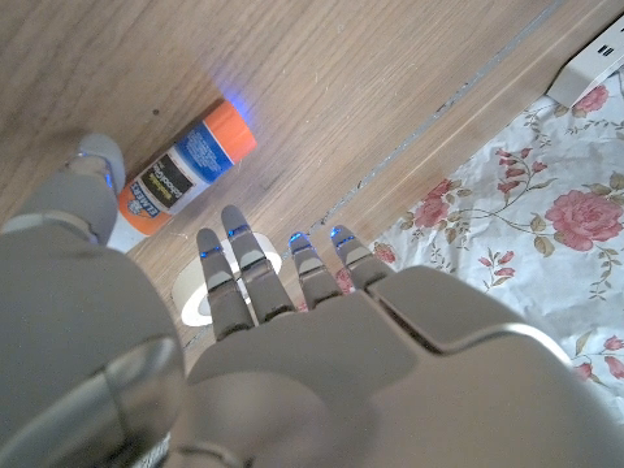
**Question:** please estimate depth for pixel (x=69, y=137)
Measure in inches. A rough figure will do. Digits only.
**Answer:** 5

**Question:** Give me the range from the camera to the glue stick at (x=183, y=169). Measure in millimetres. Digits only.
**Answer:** 142

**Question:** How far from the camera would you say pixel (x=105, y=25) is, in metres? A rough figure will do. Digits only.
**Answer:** 0.10

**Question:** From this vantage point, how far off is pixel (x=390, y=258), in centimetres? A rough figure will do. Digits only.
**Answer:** 58

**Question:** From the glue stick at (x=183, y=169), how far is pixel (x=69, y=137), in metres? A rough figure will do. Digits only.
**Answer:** 0.05

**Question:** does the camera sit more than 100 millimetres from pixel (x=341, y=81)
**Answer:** yes

